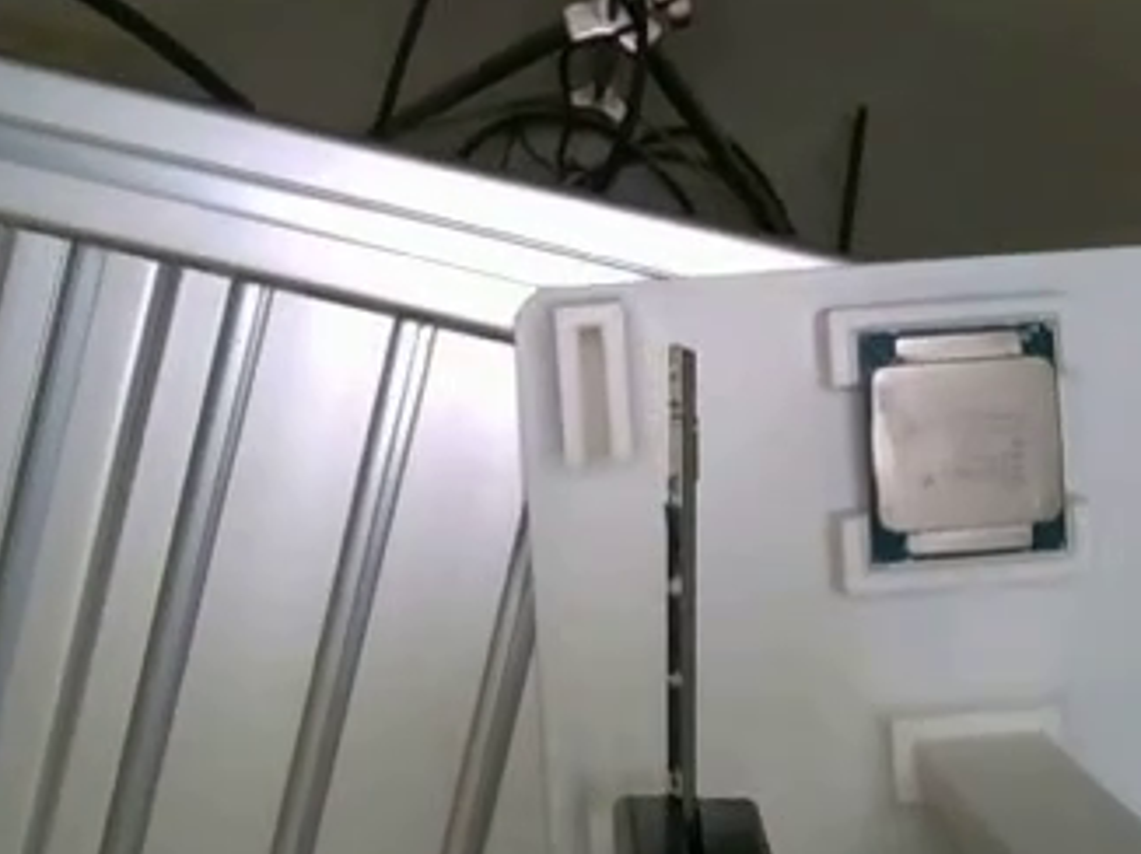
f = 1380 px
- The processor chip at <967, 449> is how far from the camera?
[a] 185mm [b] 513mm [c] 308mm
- [c]
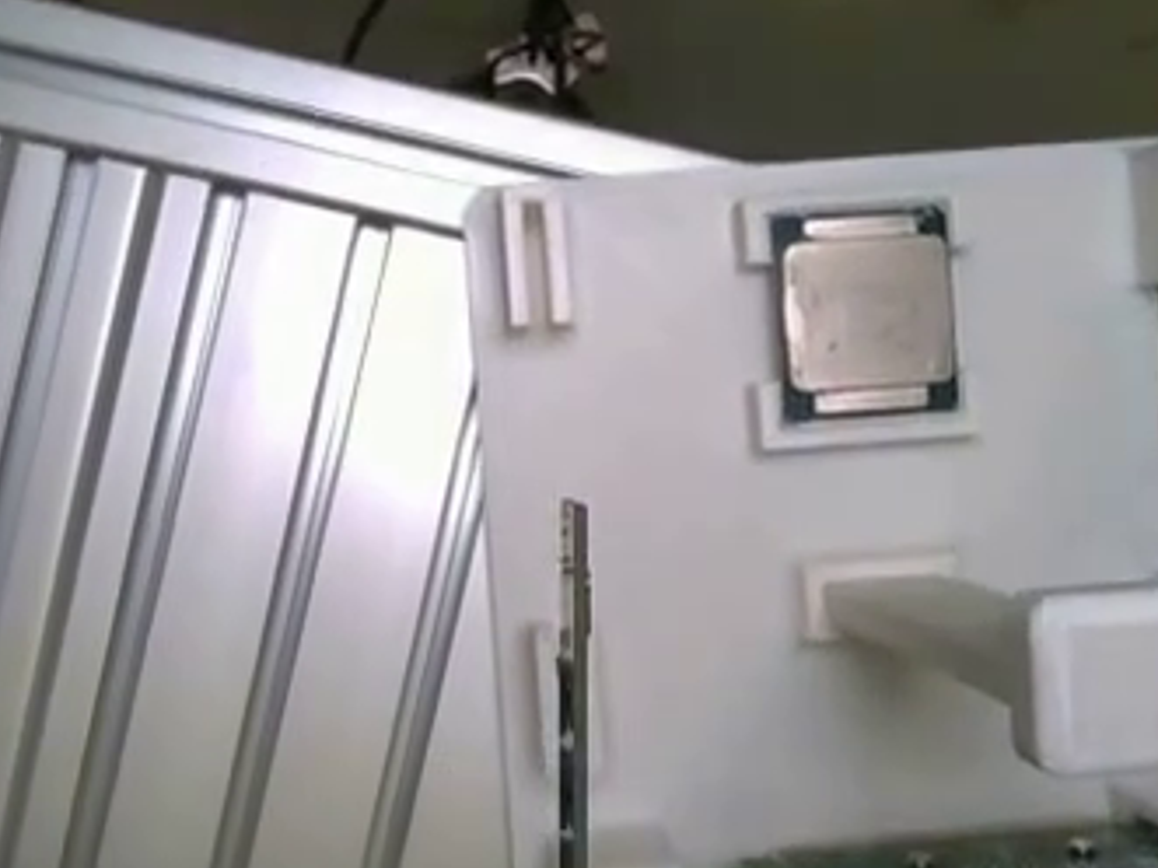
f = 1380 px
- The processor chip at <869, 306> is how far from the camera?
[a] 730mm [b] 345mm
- [b]
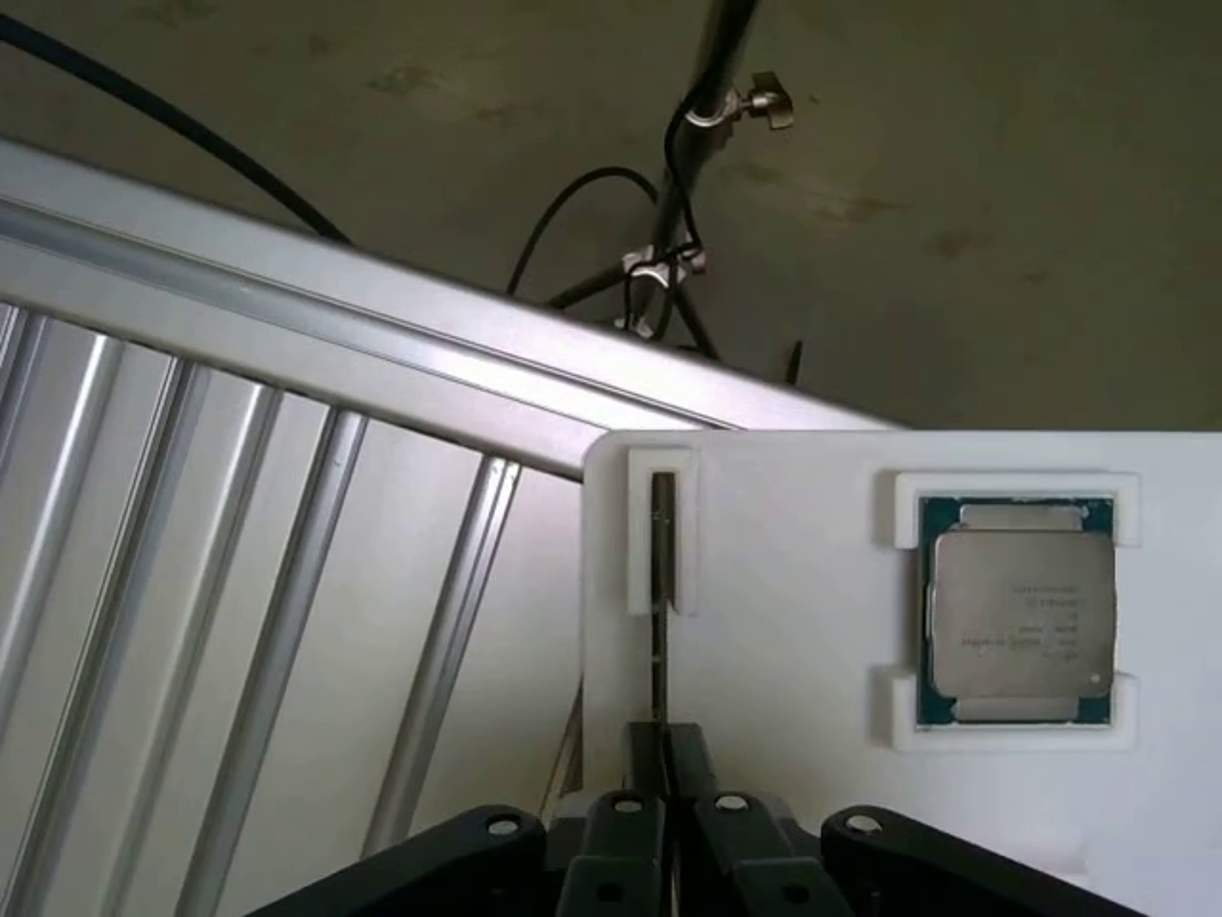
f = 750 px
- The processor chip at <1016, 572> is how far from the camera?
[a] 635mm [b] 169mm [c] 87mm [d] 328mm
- [b]
